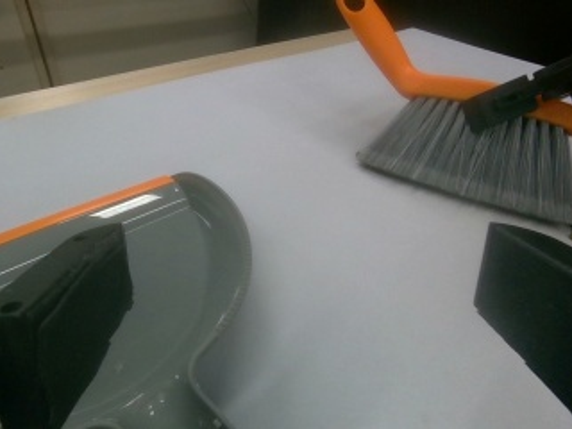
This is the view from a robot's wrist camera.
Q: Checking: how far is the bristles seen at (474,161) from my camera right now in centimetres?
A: 27.3 cm
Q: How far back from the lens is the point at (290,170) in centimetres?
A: 29.1 cm
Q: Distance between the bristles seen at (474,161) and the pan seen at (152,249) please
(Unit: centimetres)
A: 21.9 cm
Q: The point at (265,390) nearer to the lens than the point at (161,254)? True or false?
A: True
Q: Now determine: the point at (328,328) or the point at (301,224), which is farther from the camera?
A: The point at (301,224)
